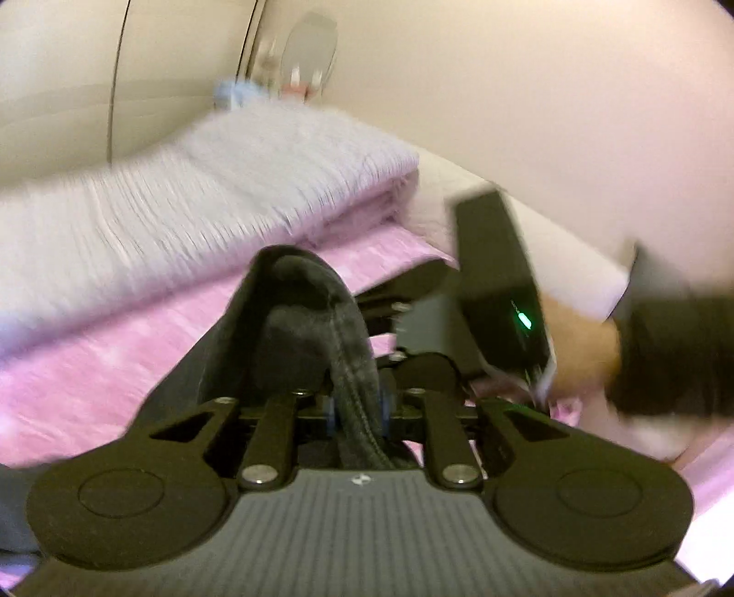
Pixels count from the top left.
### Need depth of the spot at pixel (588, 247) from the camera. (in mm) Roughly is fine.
Approximately 938 mm.

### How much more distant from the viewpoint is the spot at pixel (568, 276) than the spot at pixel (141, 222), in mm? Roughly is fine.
Just about 260 mm.

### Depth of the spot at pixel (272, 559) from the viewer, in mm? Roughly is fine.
Looks like 41 mm.

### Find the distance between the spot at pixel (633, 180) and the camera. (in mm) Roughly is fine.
It's roughly 805 mm from the lens.

